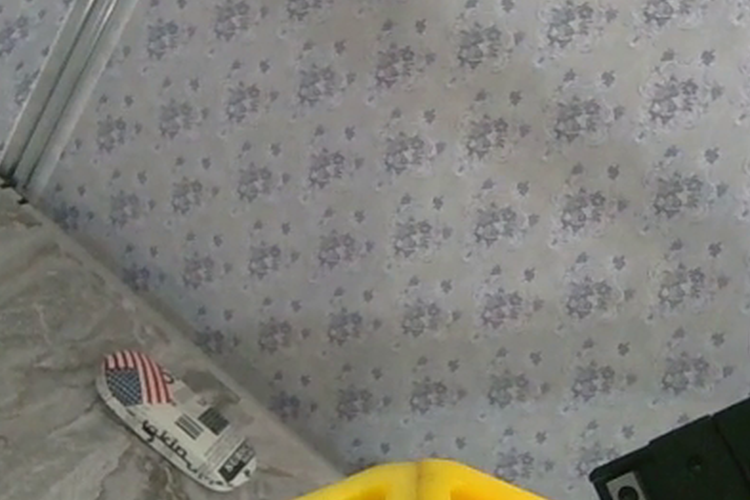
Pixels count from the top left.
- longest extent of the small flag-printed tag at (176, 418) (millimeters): 165
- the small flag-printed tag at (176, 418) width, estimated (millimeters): 63
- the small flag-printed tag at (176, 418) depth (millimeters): 647
